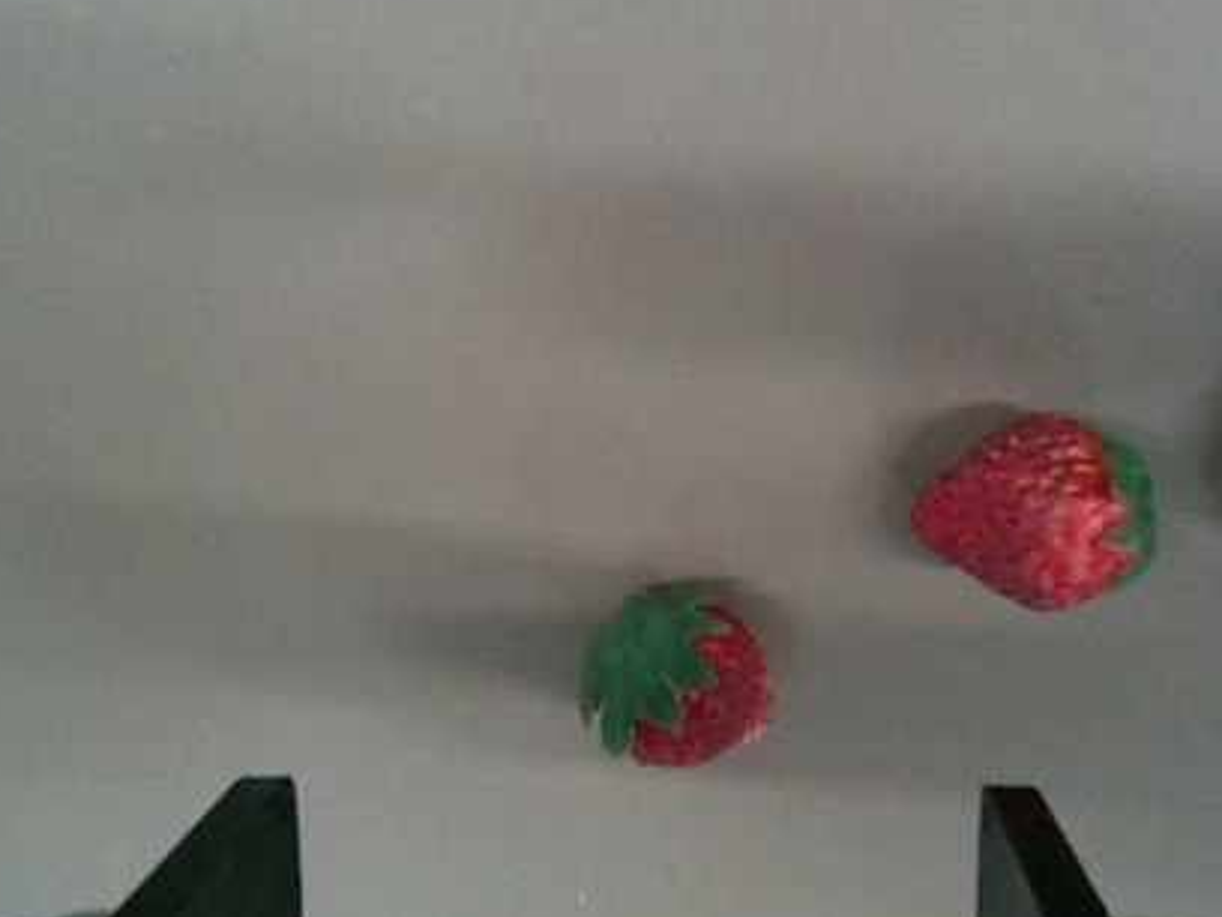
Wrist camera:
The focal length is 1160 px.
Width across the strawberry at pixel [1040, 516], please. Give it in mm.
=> 33 millimeters
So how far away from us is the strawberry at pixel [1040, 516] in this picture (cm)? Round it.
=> 18 centimeters
